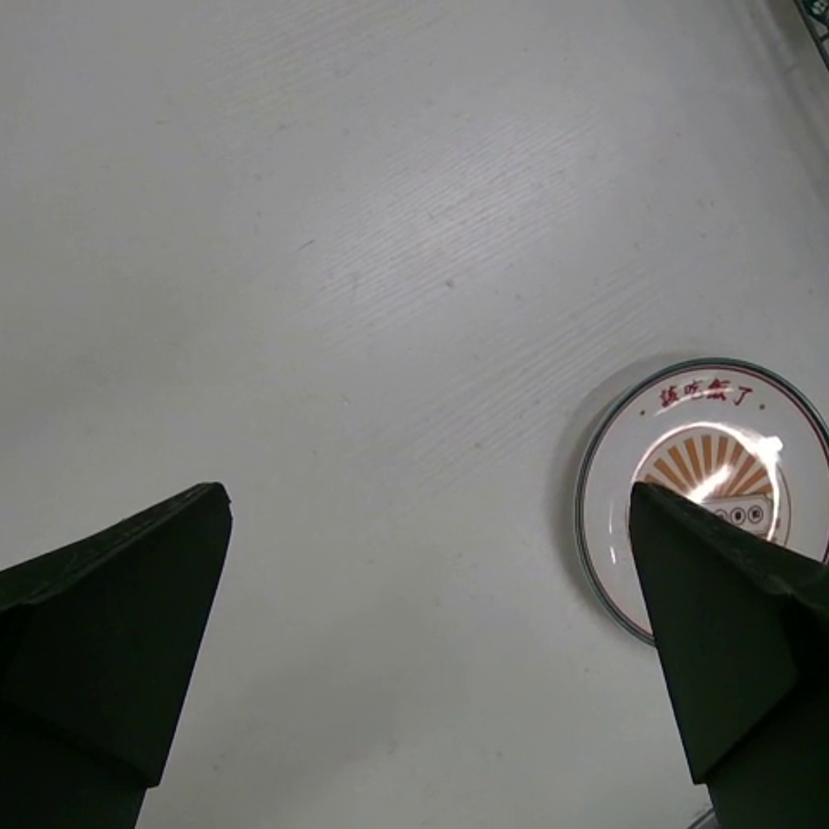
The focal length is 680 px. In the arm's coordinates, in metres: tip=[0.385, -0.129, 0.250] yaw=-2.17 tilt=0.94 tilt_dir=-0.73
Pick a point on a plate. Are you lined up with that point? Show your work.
Plate: pixel (715, 430)
Spot straight below the gripper: (366, 470)
Gap right in the image ≈ 0.213 m
Gap up in the image ≈ 0.022 m
Image right, in the arm's axes = (cos(yaw), sin(yaw)) = (cos(-2.17), sin(-2.17)) = (-0.564, -0.826)
Image up, in the arm's axes = (-sin(yaw), cos(yaw)) = (0.826, -0.564)
Move = gap right · image right + gap up · image up = 0.213 · (-0.564, -0.826) + 0.022 · (0.826, -0.564) = (-0.102, -0.188) m
Goal = tip + move = (0.385, -0.129) + (-0.102, -0.188) = (0.283, -0.317) m
Distance to move = √((-0.102)² + (-0.188)²) = 0.214 m
Lined up (within 0.02 m)? 0.214 ≥ 0.02, so no
